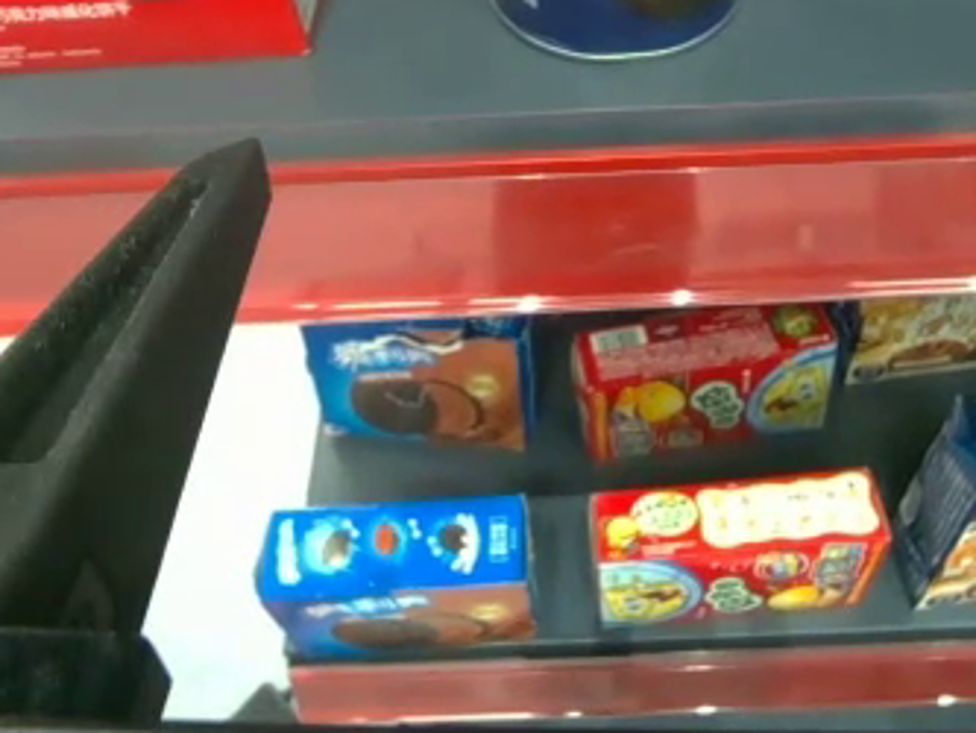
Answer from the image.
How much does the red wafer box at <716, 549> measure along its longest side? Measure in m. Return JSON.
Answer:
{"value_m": 0.144}
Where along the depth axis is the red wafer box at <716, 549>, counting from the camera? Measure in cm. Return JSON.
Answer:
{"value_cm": 47.0}
